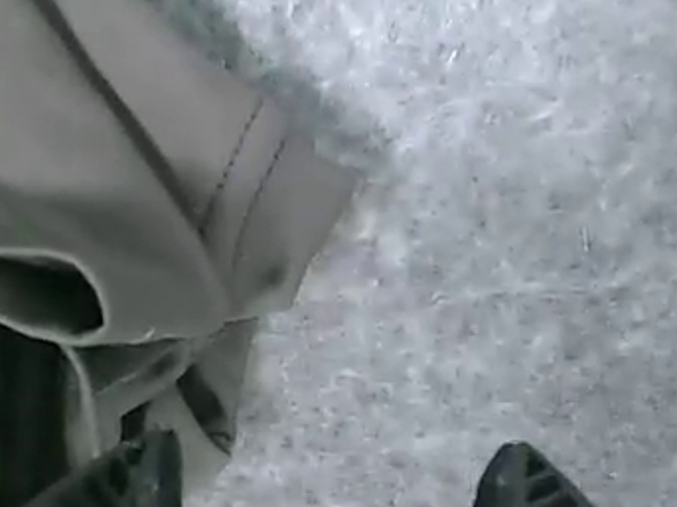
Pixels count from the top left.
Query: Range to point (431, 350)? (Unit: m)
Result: 0.214 metres.
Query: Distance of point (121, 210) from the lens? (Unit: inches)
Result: 6.7 inches.
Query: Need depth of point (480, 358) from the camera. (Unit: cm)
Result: 21.7 centimetres.
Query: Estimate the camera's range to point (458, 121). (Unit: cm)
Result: 19.9 centimetres.
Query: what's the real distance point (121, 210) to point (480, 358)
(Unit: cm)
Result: 9.6 centimetres.
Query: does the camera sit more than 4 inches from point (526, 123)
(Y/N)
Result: Y.
